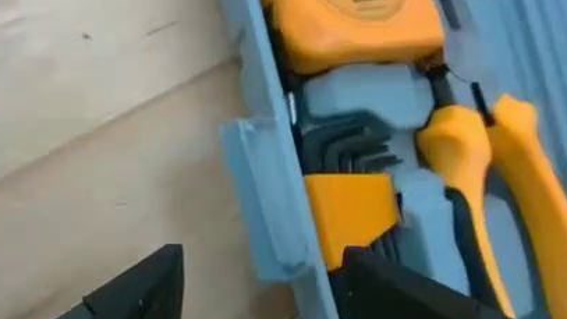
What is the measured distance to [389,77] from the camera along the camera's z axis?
0.487ft

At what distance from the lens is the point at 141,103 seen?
136 mm

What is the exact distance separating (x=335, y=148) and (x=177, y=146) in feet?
0.158

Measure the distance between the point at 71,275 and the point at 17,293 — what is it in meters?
0.014

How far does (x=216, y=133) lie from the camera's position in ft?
0.481

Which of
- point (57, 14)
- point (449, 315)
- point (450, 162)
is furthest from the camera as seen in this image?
point (450, 162)

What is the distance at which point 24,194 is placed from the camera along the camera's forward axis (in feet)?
0.380

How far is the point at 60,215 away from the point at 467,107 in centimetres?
13.3

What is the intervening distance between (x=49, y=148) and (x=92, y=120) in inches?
0.58

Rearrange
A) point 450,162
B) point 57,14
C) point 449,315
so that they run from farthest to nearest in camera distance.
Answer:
point 450,162 → point 57,14 → point 449,315

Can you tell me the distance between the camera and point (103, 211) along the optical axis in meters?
0.125

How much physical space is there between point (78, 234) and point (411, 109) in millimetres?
109

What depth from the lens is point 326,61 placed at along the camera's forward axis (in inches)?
5.35

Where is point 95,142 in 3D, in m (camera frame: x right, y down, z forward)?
(-0.055, -0.005, 0.128)

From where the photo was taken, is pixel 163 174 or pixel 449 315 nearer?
pixel 449 315

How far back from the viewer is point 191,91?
145mm

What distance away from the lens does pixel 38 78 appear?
0.123 meters

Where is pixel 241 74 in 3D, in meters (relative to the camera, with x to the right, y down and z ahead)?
(-0.014, -0.028, 0.150)

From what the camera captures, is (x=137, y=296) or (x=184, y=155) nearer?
(x=137, y=296)

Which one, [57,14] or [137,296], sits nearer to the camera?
[137,296]

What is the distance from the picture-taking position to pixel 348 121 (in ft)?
0.462

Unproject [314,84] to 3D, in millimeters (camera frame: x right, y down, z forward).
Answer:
(9, -22, 139)
